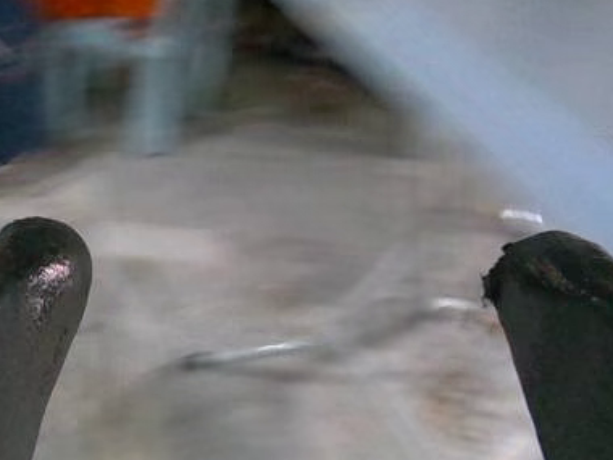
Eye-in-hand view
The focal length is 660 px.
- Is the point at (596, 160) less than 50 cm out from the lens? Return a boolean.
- True
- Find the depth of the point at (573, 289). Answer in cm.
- Looks like 8.7 cm.
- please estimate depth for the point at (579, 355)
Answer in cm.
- Estimated at 8.5 cm.
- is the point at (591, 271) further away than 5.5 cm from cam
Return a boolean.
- True
